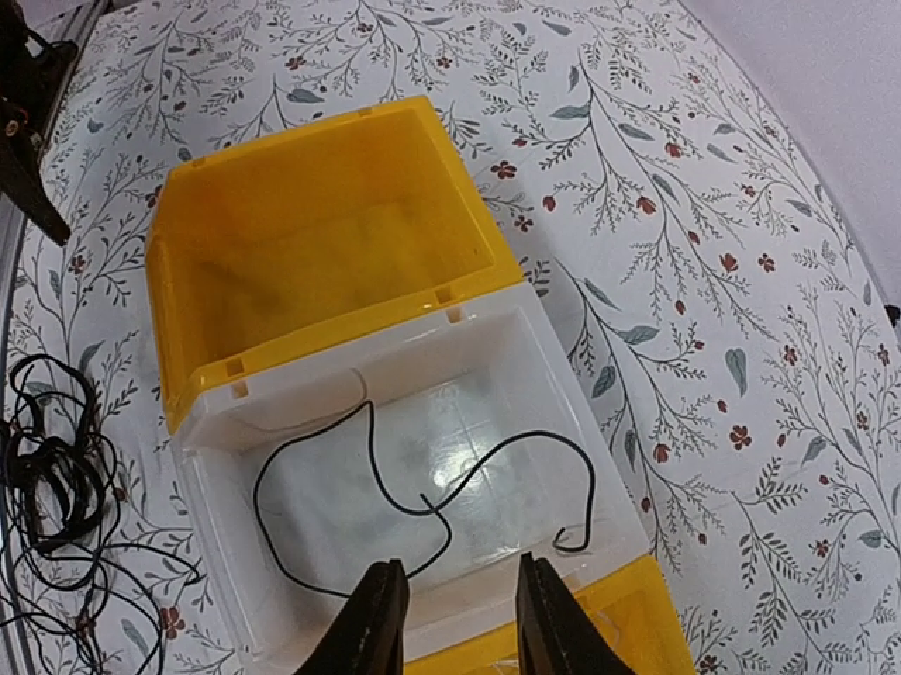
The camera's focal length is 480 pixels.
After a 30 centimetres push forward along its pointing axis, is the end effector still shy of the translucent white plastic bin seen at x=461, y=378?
No.
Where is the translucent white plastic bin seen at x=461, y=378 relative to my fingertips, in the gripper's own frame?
Right by 0.4 centimetres, then down by 4.3 centimetres, then forward by 15.9 centimetres.
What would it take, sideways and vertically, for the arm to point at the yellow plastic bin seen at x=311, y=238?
Left by 8.6 centimetres, then up by 2.1 centimetres.
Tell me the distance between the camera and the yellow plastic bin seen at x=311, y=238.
28.0 centimetres.
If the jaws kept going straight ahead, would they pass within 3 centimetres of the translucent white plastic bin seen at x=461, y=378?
No.
